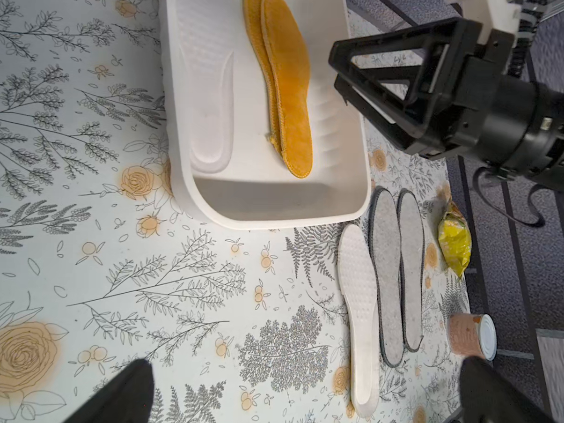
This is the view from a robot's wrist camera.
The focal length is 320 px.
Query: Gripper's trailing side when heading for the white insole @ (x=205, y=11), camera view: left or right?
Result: Right.
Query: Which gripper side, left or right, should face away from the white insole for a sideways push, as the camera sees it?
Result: Right.
